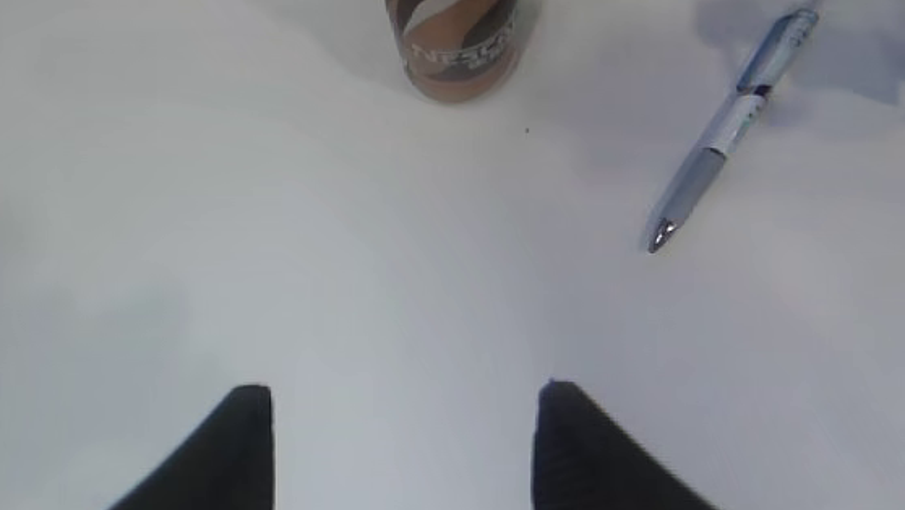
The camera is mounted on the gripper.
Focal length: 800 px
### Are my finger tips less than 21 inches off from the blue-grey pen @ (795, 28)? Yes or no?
Yes

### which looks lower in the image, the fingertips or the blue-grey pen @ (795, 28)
The fingertips

